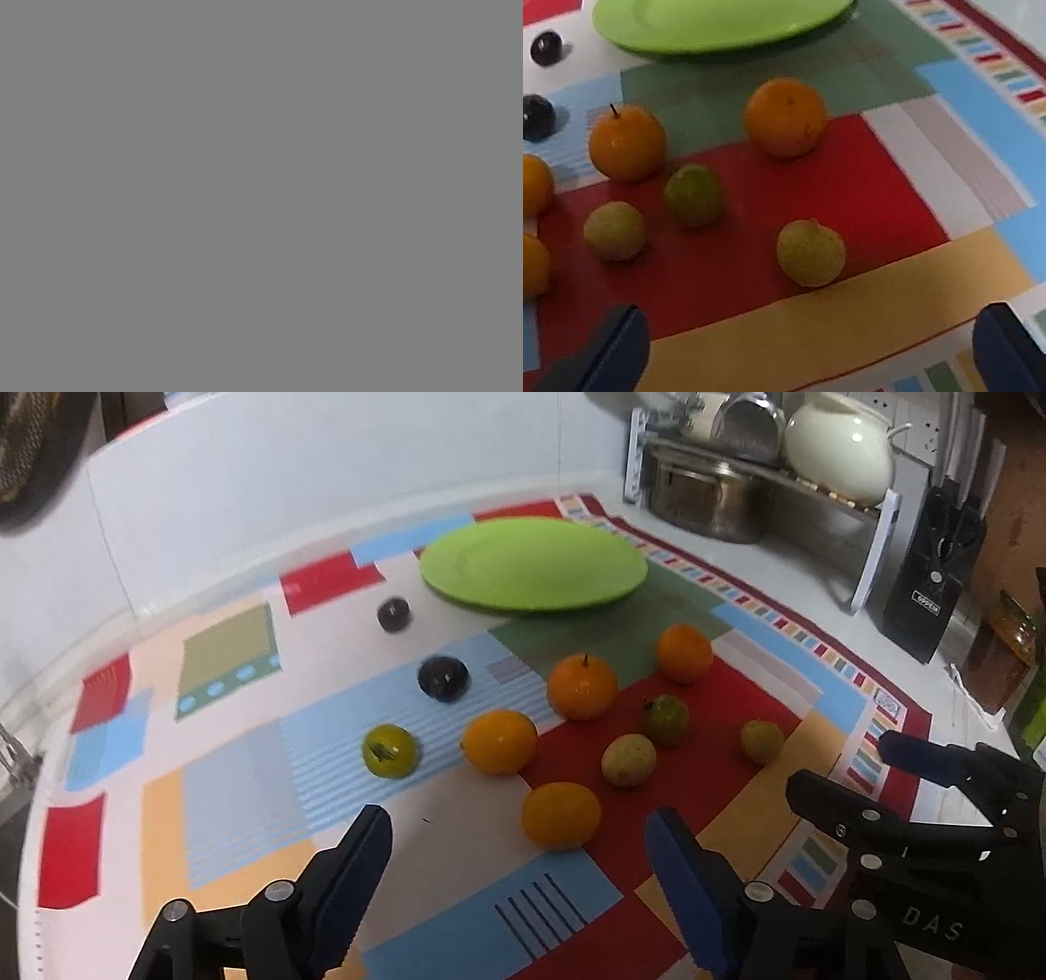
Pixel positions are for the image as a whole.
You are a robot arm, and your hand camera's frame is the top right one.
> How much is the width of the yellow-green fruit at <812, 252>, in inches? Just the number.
1.1
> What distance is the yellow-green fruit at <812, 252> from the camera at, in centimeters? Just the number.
18.3
